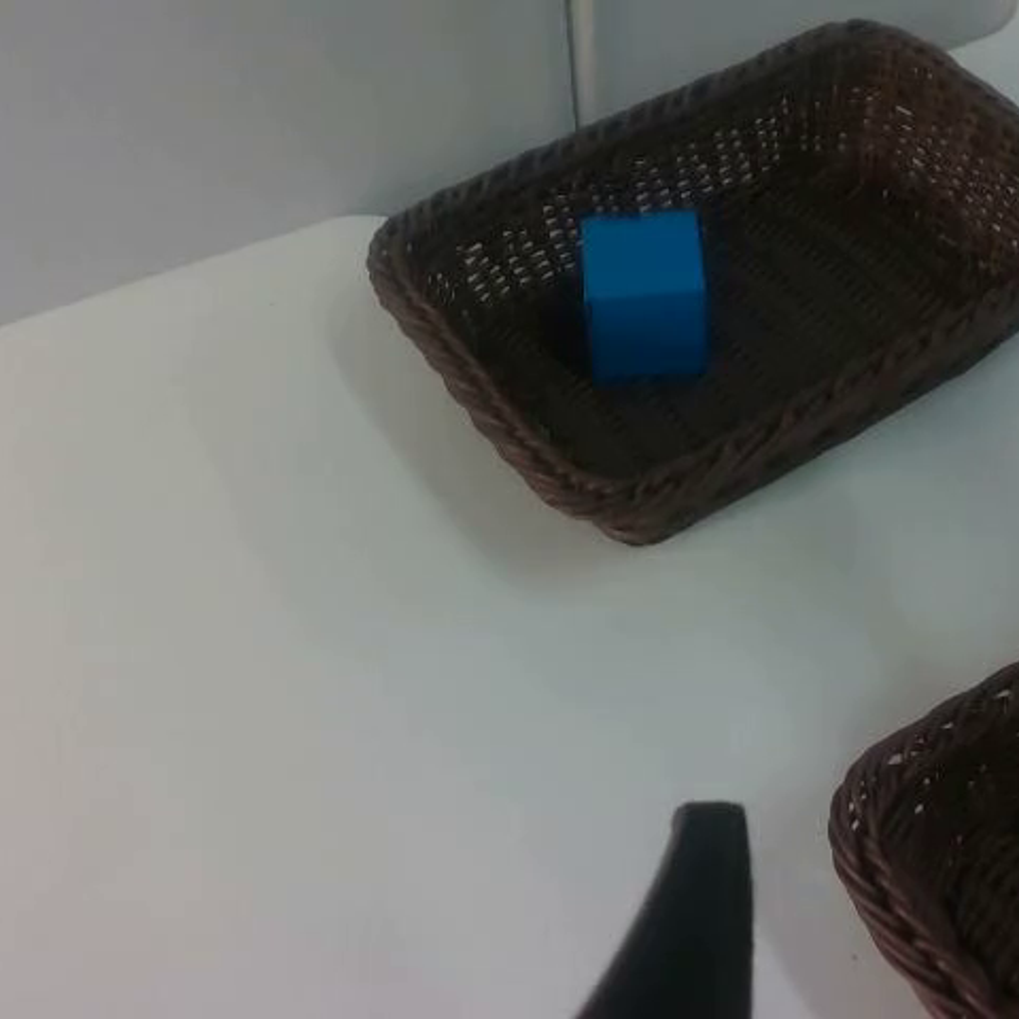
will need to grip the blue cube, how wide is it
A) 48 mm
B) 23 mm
A) 48 mm

